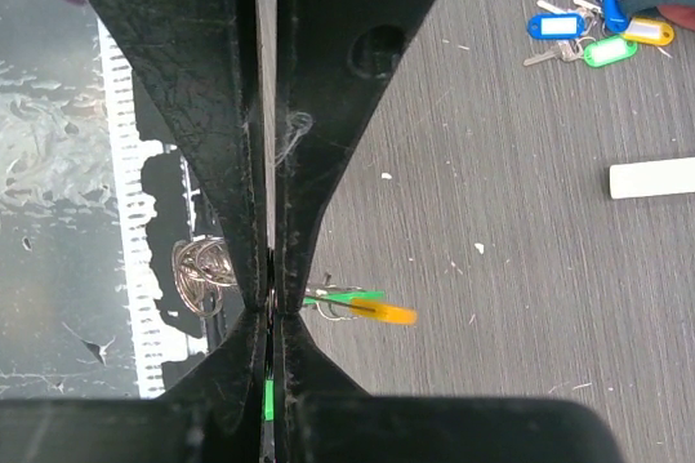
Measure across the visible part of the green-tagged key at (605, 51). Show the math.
True size ≈ 4.5 cm
Opposite edges: (584, 59), (633, 42)
Size in the image = √((633 - 584)² + (59 - 42)²) = 52 px
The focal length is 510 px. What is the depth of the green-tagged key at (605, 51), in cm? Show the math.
Distance = focal length × true size / size in the image = 510 × 4.5 / 52 = 44.1 cm
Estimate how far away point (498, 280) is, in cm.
45.5
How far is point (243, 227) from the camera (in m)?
0.104
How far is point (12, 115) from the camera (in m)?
0.487
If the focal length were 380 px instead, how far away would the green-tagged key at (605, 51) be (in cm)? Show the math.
Distance = focal length × true size / size in the image = 380 × 4.5 / 52 = 32.9 cm
